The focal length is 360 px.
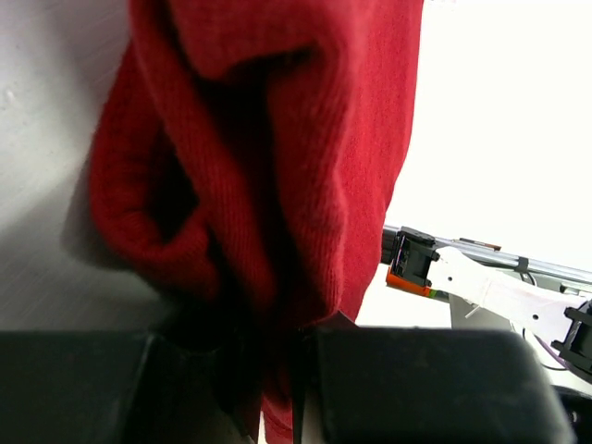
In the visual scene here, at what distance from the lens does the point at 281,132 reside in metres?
0.074

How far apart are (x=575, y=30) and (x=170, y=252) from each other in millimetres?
796

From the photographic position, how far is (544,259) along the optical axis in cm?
90.6

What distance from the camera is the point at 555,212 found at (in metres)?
0.818

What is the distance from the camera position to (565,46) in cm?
61.7

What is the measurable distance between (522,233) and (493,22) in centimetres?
50.3

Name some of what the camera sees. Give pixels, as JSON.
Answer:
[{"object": "bunched red cloth", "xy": [277, 166]}]

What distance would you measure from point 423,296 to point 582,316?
1.302 ft

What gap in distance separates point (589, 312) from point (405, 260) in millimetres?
245

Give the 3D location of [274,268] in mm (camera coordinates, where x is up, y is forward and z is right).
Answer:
(-10, 91, -4)

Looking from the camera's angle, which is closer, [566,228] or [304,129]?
[304,129]

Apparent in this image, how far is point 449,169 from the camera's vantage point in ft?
2.771

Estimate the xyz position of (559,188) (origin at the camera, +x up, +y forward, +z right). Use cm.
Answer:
(8.7, 78.1, 58.4)

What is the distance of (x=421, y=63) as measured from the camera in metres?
0.706

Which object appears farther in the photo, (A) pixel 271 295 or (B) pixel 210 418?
(A) pixel 271 295

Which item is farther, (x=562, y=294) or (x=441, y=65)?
(x=441, y=65)

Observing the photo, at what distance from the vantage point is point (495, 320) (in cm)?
74.6

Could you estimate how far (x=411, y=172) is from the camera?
0.882 meters
